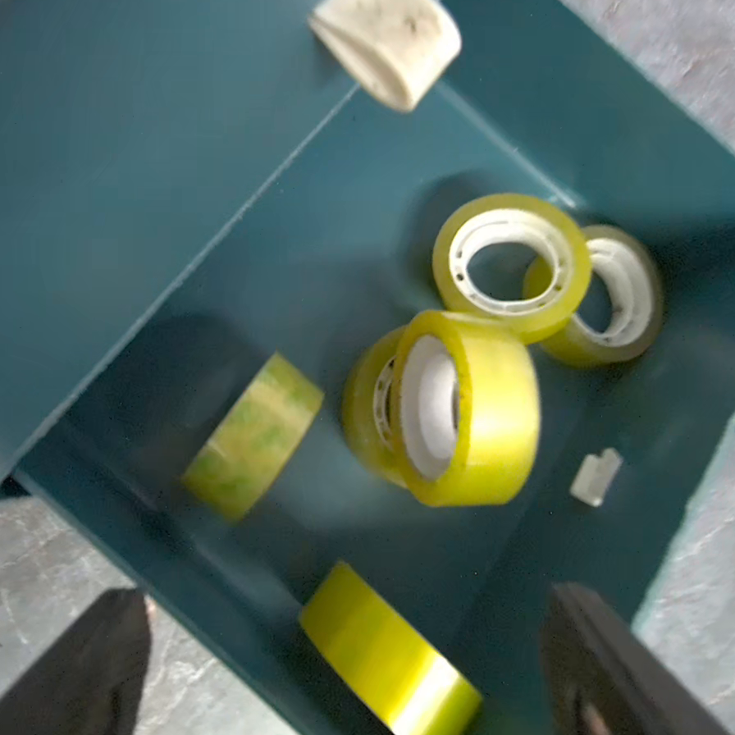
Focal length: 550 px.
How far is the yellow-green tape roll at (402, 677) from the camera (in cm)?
13.9
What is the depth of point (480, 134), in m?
0.26
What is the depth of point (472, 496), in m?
0.16
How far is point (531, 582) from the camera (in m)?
0.20
